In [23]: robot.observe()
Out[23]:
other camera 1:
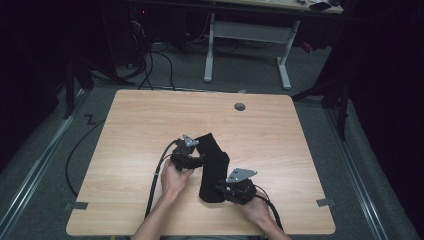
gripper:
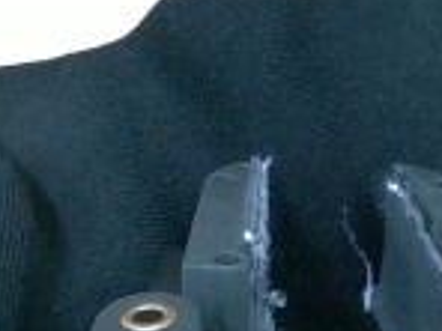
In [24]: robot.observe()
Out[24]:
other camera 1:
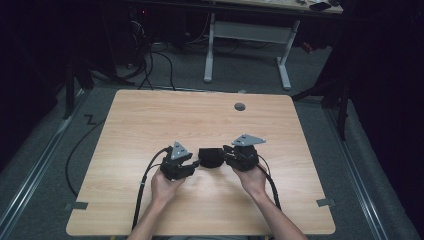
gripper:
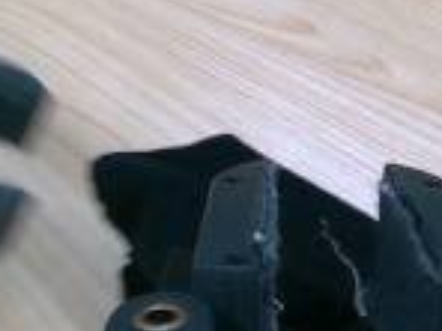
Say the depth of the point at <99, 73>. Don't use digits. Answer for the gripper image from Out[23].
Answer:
Five inches
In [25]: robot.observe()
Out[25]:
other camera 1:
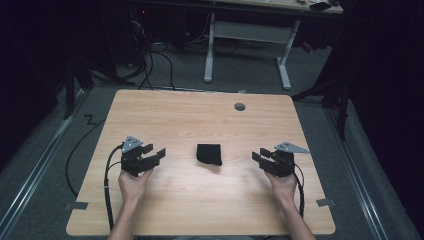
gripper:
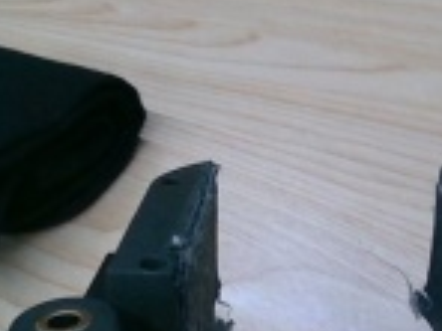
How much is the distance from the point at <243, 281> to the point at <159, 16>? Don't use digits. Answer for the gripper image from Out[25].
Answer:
Six inches
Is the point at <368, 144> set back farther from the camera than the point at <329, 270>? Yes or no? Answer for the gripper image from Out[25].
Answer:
Yes
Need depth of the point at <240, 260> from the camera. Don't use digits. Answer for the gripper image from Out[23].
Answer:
Three inches
